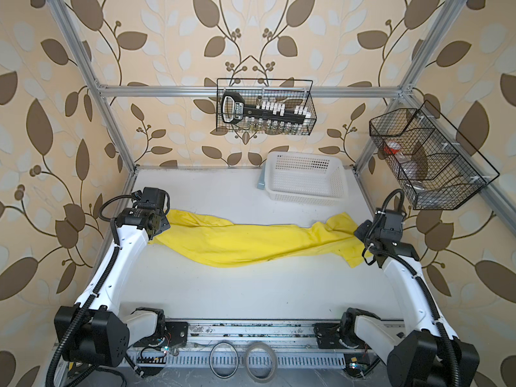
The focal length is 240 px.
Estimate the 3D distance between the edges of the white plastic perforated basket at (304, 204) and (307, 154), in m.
0.269
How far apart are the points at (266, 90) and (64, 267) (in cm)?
95.0
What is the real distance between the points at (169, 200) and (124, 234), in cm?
17.7
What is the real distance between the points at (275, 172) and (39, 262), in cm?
98.7
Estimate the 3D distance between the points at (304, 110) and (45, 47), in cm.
82.6
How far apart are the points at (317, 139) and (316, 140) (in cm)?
0.5
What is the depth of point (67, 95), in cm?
79.6
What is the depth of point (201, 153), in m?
1.201
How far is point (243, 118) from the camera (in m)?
0.898
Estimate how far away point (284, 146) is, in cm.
116.3
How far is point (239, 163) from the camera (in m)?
1.254
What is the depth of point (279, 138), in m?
1.133
